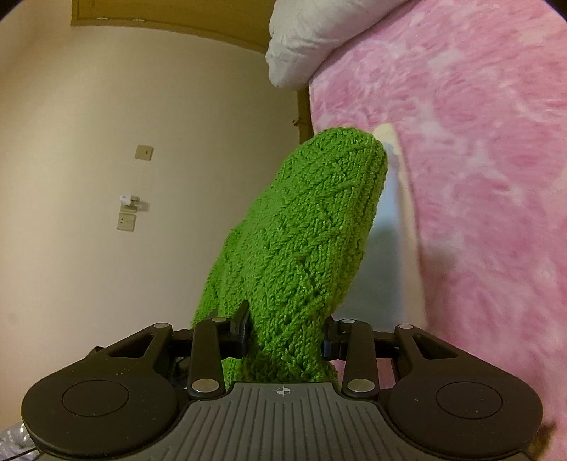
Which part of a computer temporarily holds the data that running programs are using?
The RAM
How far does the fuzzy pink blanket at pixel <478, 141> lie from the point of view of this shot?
10.1 inches.
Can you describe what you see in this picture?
I'm holding a fuzzy green piece of fabric in my gripper beside a bed with a pink patterned cover and a white pillow, near a plain wall with sockets or switches.
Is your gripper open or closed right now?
It's closed around something.
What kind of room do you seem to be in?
A bedroom
